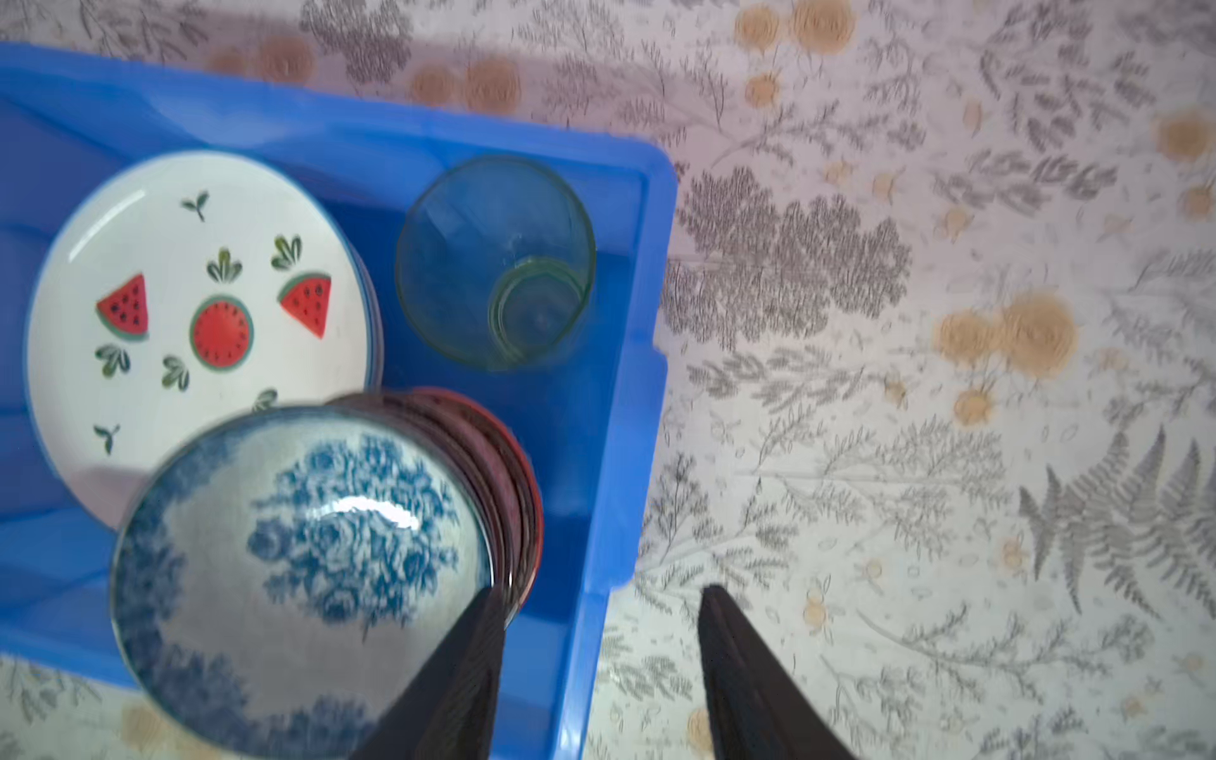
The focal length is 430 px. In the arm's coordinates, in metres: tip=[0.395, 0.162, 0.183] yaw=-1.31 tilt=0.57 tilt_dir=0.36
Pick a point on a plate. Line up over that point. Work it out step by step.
Plate: pixel (204, 312)
Spot straight below the gripper: (607, 531)
Gap right in the image ≈ -0.233 m
Gap up in the image ≈ 0.097 m
Image right, in the arm's axes = (cos(yaw), sin(yaw)) = (cos(-1.31), sin(-1.31)) = (0.258, -0.966)
Image up, in the arm's axes = (-sin(yaw), cos(yaw)) = (0.966, 0.258)
Move = gap right × image right + gap up × image up = -0.233 × (0.258, -0.966) + 0.097 × (0.966, 0.258) = (0.034, 0.250) m
New position = tip + move = (0.395, 0.162) + (0.034, 0.250) = (0.429, 0.412) m
Length of the move = √(0.034² + 0.250²) = 0.252 m
Lined up to begin with (within 0.02 m)? 0.252 ≥ 0.02, so no
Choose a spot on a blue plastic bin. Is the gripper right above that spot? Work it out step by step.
Blue plastic bin: pixel (145, 117)
Spot straight below the gripper: (607, 531)
Gap right in the image ≈ -0.234 m
Gap up in the image ≈ 0.182 m
Image right, in the arm's axes = (cos(yaw), sin(yaw)) = (cos(-1.31), sin(-1.31)) = (0.258, -0.966)
Image up, in the arm's axes = (-sin(yaw), cos(yaw)) = (0.966, 0.258)
Move = gap right × image right + gap up × image up = -0.234 × (0.258, -0.966) + 0.182 × (0.966, 0.258) = (0.115, 0.273) m
New position = tip + move = (0.395, 0.162) + (0.115, 0.273) = (0.510, 0.435) m
Length of the move = √(0.115² + 0.273²) = 0.296 m
Lined up (within 0.02 m)? 0.296 ≥ 0.02, so no
